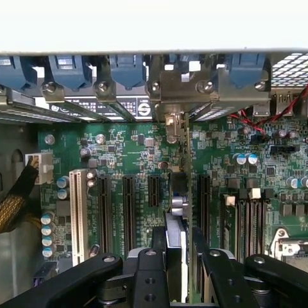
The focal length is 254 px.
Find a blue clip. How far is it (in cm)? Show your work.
Location: (122, 67)
Endpoints: (110, 73), (144, 70)
Span in pixels = √((144 - 110)² + (73 - 70)²) = 34 px
Real span ≈ 1.2 cm
Depth = focal length × real span / span in pixels = 254 × 1.2 / 34 = 9.0 cm
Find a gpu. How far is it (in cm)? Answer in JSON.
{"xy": [176, 237], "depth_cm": 13.0}
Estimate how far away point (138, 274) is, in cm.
8.8
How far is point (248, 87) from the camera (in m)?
0.097
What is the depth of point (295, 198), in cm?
21.2
